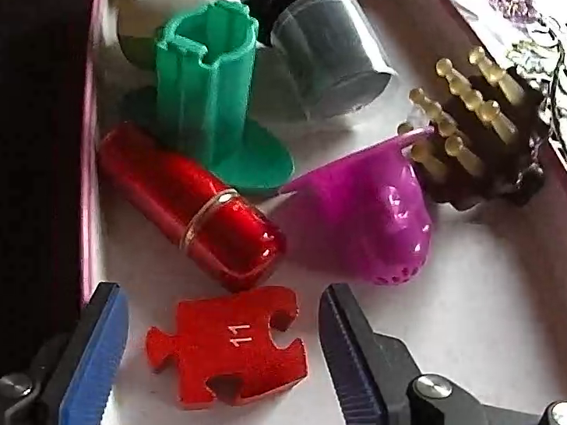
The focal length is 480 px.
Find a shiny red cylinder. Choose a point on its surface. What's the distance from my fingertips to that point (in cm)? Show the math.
Where the fingertips would meet: at (221, 290), depth ~ 13.1 cm
Shiny red cylinder: at (194, 214), depth ~ 14.9 cm
Forward = object depth - fingertip depth = 14.9 - 13.1 = 1.8 cm
Right of the fingertips ~ -0.9 cm
Down from the fingertips ~ -1.9 cm
Distance = sqrt(forward**2 + right**2 + down**2) = sqrt(1.8**2 + (-0.9)**2 + (-1.9)**2) = 2.8 cm
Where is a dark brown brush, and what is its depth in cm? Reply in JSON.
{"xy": [474, 128], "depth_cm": 15.7}
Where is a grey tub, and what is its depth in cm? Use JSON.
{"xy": [326, 50], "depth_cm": 18.1}
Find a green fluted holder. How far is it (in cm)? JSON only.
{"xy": [209, 89], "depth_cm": 14.9}
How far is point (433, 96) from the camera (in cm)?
22.6
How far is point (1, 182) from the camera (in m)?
0.18
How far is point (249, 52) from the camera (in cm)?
15.0
